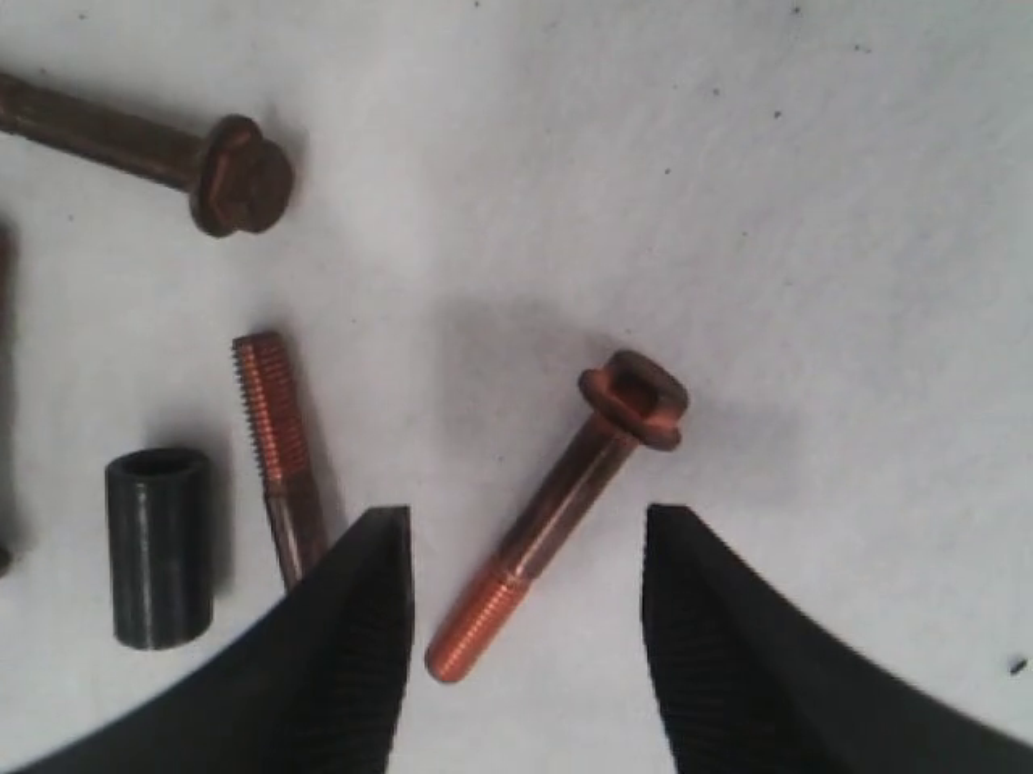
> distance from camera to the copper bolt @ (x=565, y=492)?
Its depth is about 14.1 cm.
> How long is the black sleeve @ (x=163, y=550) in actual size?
About 3.7 cm.
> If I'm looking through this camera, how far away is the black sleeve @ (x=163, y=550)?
14.6 cm from the camera.
